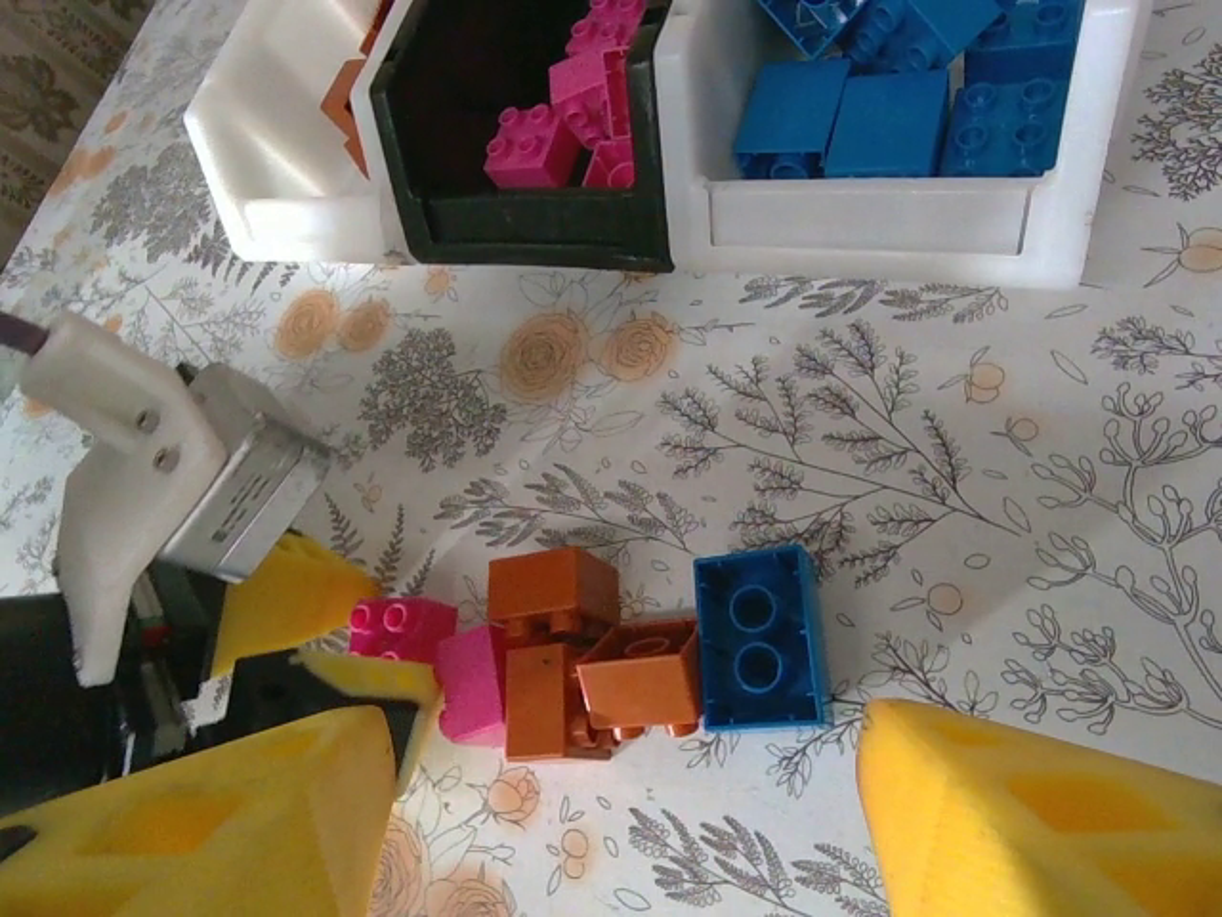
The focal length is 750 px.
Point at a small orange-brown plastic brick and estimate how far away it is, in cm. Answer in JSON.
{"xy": [638, 677], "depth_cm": 20.0}
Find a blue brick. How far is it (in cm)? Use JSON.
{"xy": [757, 600], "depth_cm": 21.2}
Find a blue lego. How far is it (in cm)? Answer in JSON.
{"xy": [783, 138], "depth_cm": 24.7}
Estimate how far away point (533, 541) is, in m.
0.270
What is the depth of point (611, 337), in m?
0.290
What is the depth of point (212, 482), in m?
0.170
